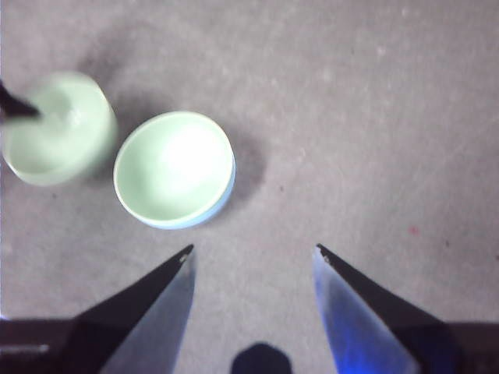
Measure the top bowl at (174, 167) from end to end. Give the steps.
Actual size ≈ 13.8 cm
Edge pixels: (134, 215), (215, 123)
Apparent size = √((215 − 134)² + (215 − 123)²) = 123 px
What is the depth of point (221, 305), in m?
0.392
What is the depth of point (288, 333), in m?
0.374
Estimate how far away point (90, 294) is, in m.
0.410
